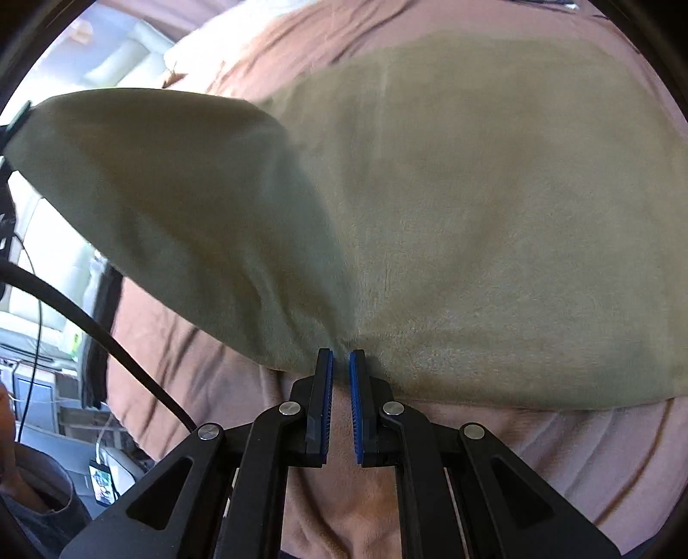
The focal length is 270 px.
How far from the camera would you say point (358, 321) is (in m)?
0.140

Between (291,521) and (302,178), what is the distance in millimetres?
241

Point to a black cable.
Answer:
[99, 336]

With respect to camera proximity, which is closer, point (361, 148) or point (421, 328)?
point (421, 328)

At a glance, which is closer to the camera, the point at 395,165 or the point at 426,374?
the point at 426,374

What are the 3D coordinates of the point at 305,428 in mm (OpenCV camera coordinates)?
(-11, 44, 80)

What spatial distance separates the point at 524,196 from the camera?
11.0 cm

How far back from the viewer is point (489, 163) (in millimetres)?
124

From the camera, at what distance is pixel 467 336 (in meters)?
0.110

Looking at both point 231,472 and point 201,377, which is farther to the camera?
point 201,377

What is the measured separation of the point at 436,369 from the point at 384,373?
25mm

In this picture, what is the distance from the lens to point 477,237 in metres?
0.120

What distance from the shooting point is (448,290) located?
12.2 cm

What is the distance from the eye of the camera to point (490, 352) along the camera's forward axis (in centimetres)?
10.3

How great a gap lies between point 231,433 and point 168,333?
0.822 ft

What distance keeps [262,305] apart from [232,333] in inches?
0.98

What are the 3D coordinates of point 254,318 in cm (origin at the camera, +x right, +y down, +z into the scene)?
(-5.1, 1.6, 15.9)

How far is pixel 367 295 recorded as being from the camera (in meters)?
0.141
